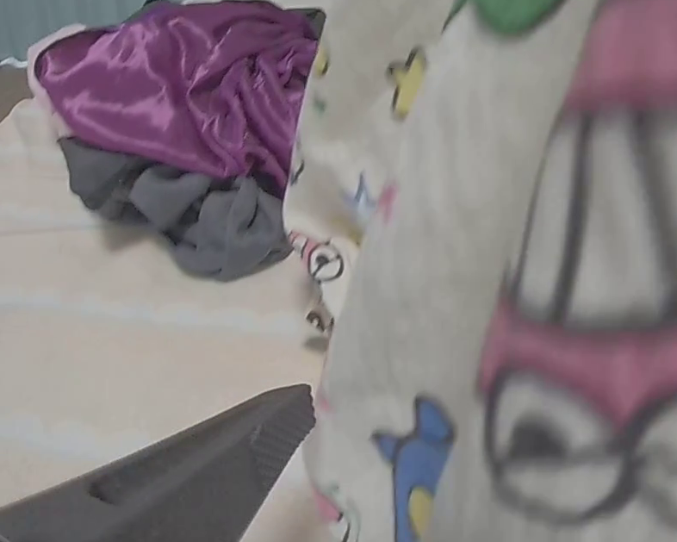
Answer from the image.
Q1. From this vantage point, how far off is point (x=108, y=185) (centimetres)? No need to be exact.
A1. 26 cm

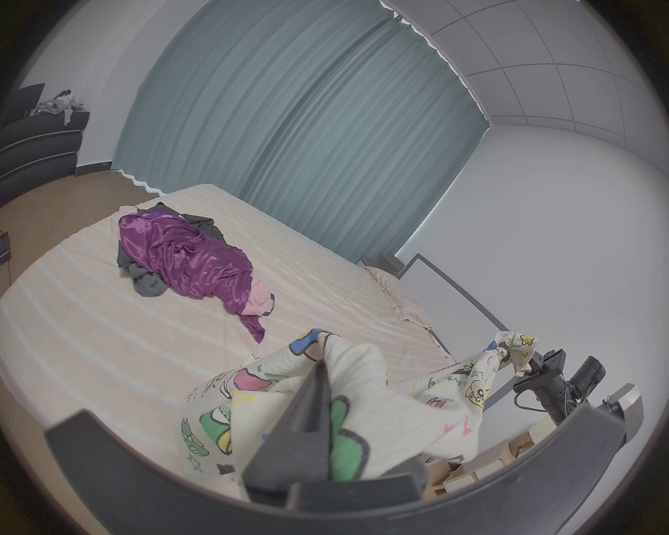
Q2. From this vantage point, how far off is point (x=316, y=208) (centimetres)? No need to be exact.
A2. 168 cm

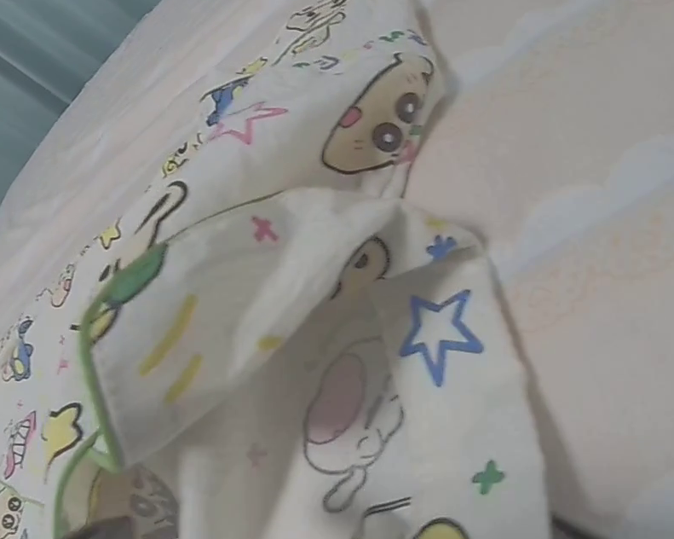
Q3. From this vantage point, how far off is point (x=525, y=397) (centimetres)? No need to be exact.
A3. 9 cm

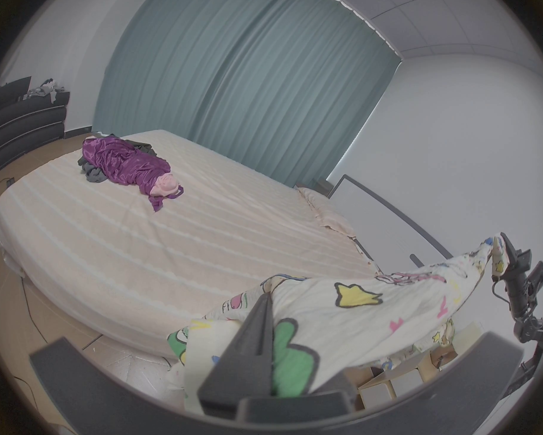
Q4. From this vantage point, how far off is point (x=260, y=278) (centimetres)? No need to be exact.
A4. 44 cm

